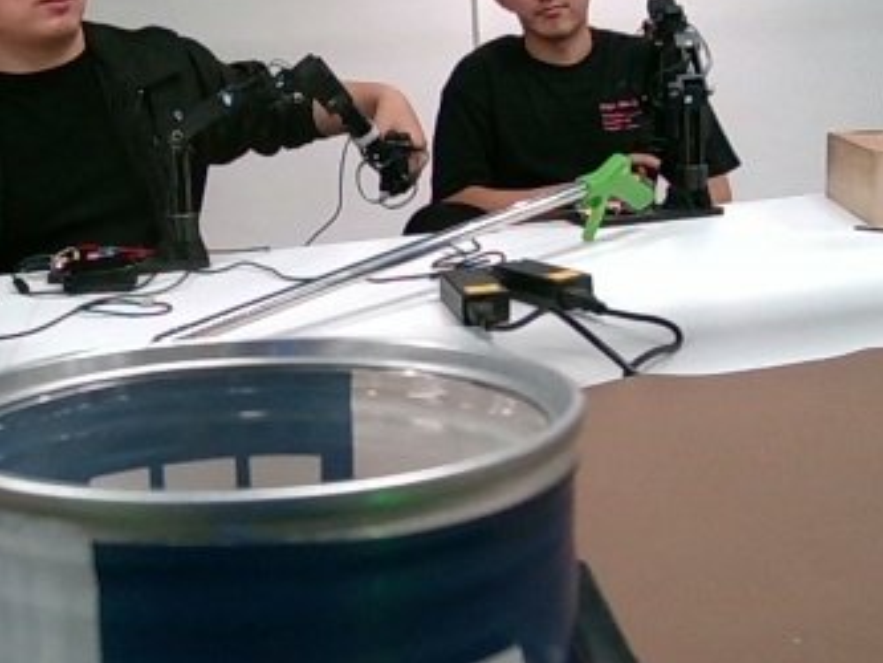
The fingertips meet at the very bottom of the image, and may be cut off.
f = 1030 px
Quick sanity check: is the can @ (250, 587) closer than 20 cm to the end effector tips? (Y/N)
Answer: Y
